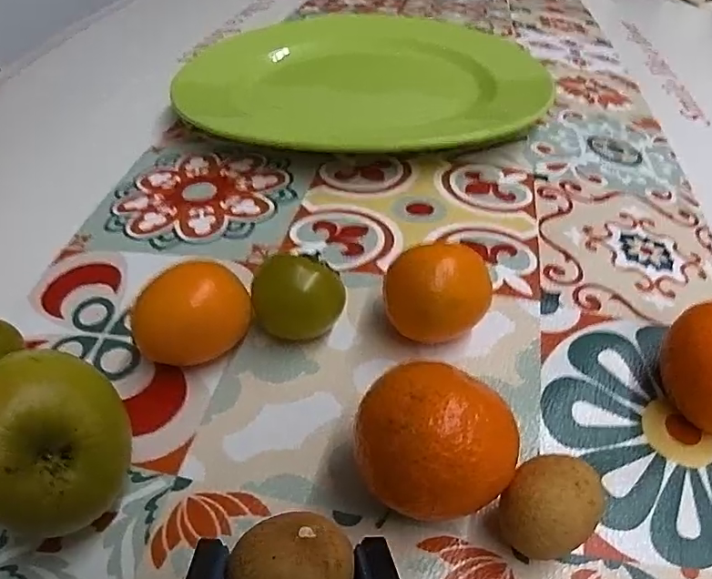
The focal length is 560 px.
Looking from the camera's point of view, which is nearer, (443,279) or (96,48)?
(443,279)

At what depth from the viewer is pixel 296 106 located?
0.986ft

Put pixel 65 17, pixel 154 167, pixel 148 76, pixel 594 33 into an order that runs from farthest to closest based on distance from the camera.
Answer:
pixel 65 17 > pixel 594 33 > pixel 148 76 > pixel 154 167

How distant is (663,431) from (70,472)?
166 mm

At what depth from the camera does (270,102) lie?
30.6 cm

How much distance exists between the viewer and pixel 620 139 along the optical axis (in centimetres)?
29.0

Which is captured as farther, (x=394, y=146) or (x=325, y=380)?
(x=394, y=146)

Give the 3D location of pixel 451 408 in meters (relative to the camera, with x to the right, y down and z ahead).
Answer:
(0.021, 0.025, 0.118)

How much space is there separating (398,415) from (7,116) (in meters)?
0.405

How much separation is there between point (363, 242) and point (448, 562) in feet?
0.407

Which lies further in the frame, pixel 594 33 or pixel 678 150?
pixel 594 33

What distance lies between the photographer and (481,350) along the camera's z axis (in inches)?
6.89

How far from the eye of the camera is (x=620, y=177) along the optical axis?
0.260 meters

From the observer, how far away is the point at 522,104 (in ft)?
0.894

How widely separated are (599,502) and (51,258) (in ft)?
0.735

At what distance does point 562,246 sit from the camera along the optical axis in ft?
0.706

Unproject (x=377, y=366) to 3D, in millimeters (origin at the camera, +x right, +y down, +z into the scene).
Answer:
(7, 23, 170)

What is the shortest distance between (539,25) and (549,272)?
36.6 cm

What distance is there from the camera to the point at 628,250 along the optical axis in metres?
0.214

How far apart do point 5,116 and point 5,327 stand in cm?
29.8

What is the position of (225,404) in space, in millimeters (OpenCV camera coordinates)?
(-39, 34, 160)

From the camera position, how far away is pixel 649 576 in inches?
4.68

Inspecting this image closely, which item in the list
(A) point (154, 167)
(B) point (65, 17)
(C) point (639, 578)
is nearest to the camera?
(C) point (639, 578)
